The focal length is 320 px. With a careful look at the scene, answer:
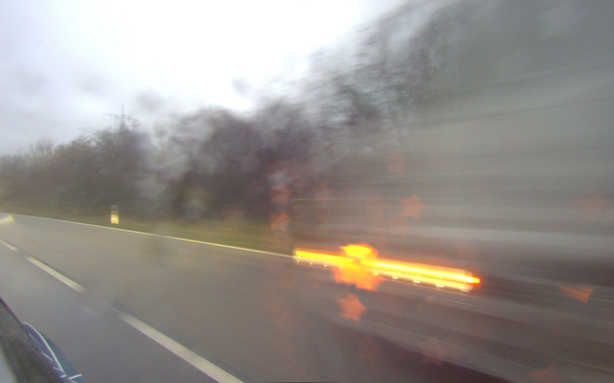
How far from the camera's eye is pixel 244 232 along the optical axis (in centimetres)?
1301

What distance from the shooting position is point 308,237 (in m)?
11.1

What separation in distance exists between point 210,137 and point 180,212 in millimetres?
4599

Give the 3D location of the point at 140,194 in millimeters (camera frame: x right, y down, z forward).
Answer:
(-12545, 316, 24756)

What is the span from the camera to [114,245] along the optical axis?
10219 mm

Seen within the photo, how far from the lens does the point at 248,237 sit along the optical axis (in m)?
12.0

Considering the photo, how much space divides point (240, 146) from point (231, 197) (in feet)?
9.58

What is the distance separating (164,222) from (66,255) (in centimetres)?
980

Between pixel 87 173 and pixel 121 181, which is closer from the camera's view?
pixel 121 181

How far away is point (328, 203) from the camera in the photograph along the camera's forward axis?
1336 centimetres

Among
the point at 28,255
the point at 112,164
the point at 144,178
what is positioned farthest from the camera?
the point at 112,164

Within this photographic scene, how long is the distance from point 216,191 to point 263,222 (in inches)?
234

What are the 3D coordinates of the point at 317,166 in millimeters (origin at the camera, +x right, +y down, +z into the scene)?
(790, -1210, 16500)

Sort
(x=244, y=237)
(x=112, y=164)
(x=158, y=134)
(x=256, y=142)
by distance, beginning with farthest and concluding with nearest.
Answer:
(x=112, y=164) → (x=158, y=134) → (x=256, y=142) → (x=244, y=237)

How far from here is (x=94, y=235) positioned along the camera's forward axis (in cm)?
1309

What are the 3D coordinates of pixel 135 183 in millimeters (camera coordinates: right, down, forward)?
(-13154, -516, 25126)

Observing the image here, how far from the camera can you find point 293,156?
15.7m

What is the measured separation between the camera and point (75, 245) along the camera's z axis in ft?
33.8

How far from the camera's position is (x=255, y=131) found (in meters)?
17.2

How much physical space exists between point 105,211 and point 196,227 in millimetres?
14837

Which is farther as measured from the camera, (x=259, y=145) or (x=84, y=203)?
(x=84, y=203)

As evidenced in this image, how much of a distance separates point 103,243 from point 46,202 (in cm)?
4060

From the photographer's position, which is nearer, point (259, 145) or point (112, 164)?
point (259, 145)
